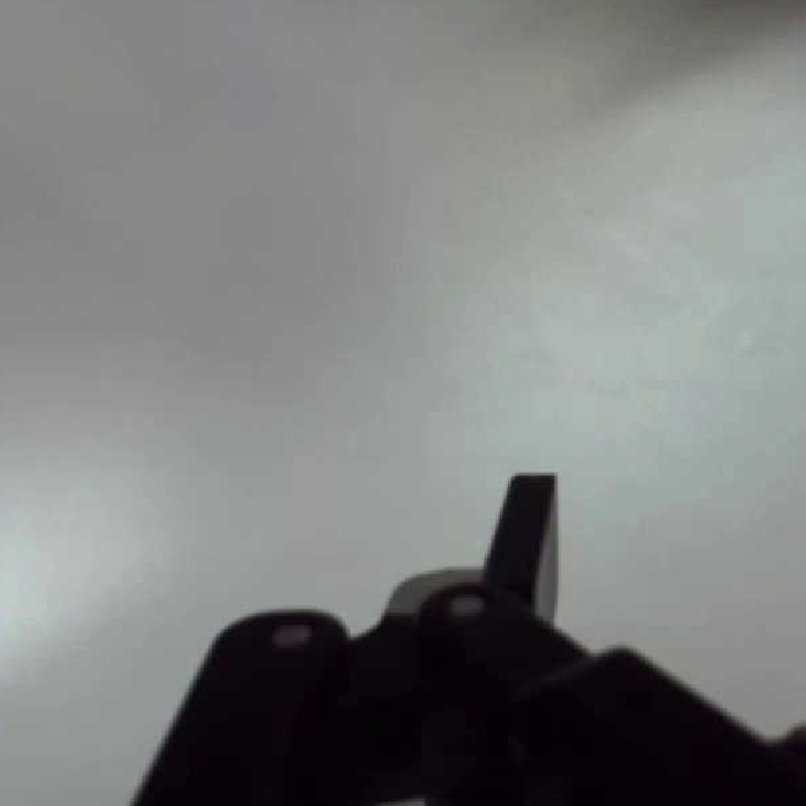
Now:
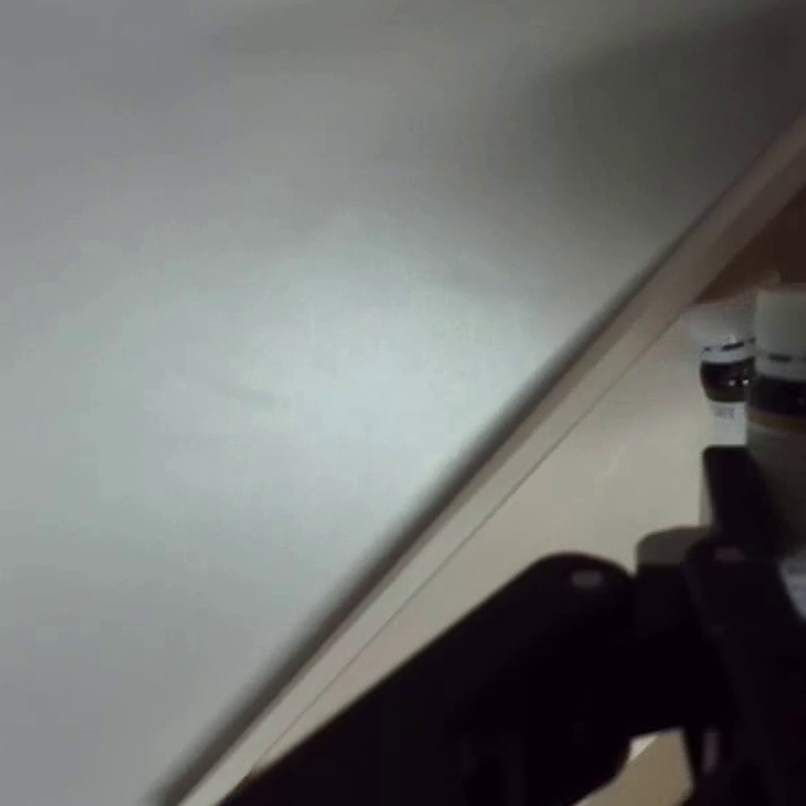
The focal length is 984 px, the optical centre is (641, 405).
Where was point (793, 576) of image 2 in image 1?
moved
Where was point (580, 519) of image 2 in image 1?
out of view
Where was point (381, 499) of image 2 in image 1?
out of view
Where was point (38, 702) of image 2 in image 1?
[777, 629]
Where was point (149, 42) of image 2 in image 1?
out of view
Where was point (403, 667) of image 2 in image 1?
on the gripper
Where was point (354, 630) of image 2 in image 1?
out of view
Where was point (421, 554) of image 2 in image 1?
out of view
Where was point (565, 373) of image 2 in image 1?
out of view
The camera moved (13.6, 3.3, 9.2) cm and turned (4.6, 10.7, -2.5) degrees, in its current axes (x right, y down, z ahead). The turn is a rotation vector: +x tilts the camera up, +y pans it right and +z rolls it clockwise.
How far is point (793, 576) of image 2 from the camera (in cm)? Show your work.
Match in image 1: it moved, so can't triangulate
Depth by eye ≈ 16.6 cm
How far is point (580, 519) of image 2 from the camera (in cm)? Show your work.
Match in image 1: out of view, so can't triangulate
Depth by eye ≈ 23.7 cm
